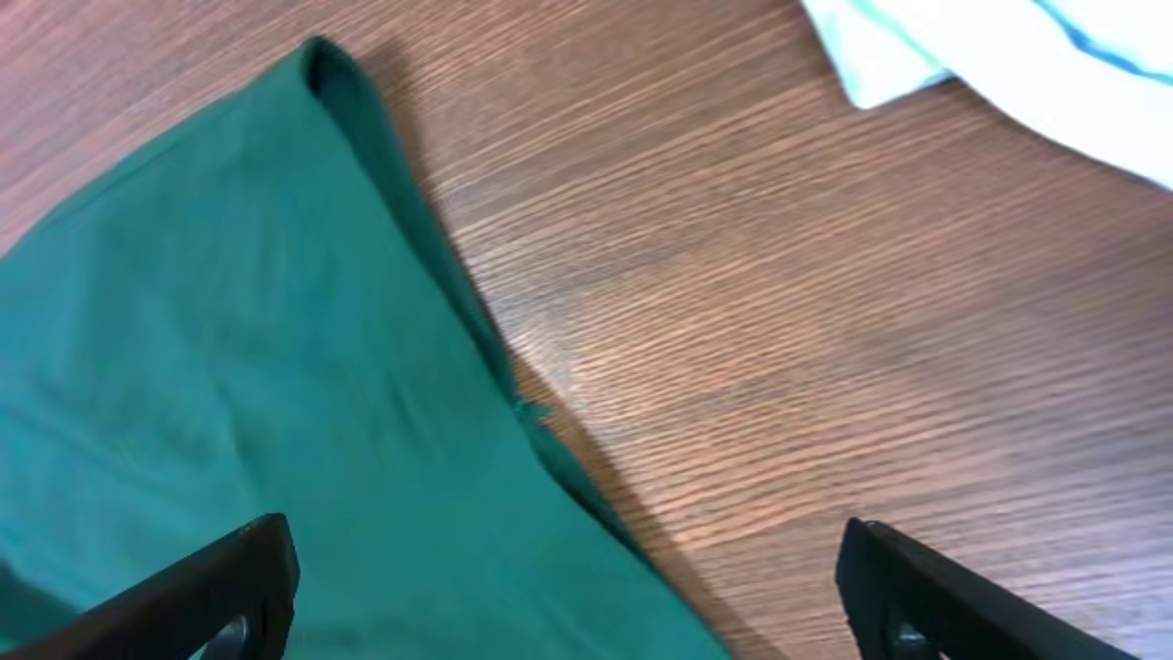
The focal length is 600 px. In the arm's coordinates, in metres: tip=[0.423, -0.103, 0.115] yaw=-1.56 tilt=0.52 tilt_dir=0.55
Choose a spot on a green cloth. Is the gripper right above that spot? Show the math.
Green cloth: at (253, 358)
Where the gripper would land: (678, 430)
Gap right in the picture ≈ -0.197 m
Gap up in the picture ≈ 0.022 m
Picture right, in the arm's axes = (cos(yaw), sin(yaw)) = (cos(-1.56), sin(-1.56)) = (0.011, -1.000)
Picture up, in the arm's axes = (-sin(yaw), cos(yaw)) = (1.000, 0.011)
Move = gap right × picture right + gap up × picture up = -0.197 × (0.011, -1.000) + 0.022 × (1.000, 0.011) = (0.020, 0.197) m
New position = tip + move = (0.423, -0.103) + (0.020, 0.197) = (0.443, 0.094) m
Length of the move = √(0.020² + 0.197²) = 0.198 m
Lined up (within 0.02 m)? 0.198 ≥ 0.02, so no
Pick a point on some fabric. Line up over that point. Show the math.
Fabric: at (1065, 61)
Where the gripper would land: (678, 430)
Gap right in the picture ≈ 0.110 m
Gap up in the picture ≈ 0.113 m
Picture right, in the arm's axes = (cos(yaw), sin(yaw)) = (cos(-1.56), sin(-1.56)) = (0.011, -1.000)
Picture up, in the arm's axes = (-sin(yaw), cos(yaw)) = (1.000, 0.011)
Move = gap right × picture right + gap up × picture up = 0.110 × (0.011, -1.000) + 0.113 × (1.000, 0.011) = (0.114, -0.109) m
New position = tip + move = (0.423, -0.103) + (0.114, -0.109) = (0.537, -0.212) m
Length of the move = √(0.114² + (-0.109)²) = 0.158 m
Lined up before moving (within 0.02 m)? 0.158 ≥ 0.02, so no
